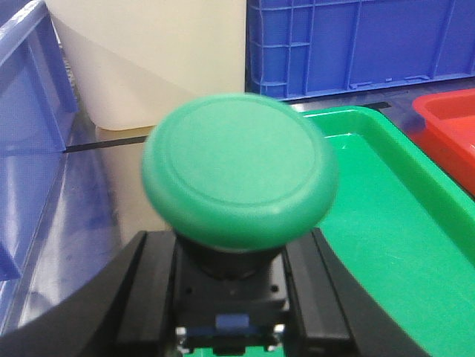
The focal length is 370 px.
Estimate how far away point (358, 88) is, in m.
0.56
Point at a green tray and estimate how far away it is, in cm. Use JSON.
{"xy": [398, 226], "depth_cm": 34.3}
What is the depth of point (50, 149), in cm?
43.1
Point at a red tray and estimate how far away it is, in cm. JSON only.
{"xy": [447, 137], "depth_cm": 40.6}
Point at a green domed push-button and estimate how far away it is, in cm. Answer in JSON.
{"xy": [240, 174], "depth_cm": 7.1}
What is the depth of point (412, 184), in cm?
37.7
